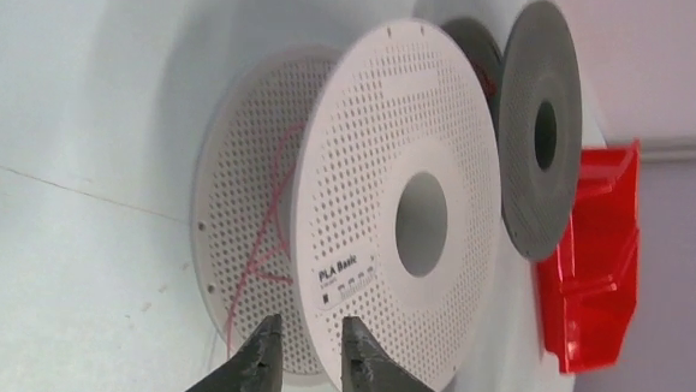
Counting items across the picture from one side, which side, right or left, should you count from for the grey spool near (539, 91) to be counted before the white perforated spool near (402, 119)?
Right.
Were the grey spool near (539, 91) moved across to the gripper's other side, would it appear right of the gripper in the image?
No.
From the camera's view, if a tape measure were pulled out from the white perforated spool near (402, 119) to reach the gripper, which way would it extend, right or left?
Left.
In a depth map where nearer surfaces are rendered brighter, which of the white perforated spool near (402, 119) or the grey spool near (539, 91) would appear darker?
The grey spool.
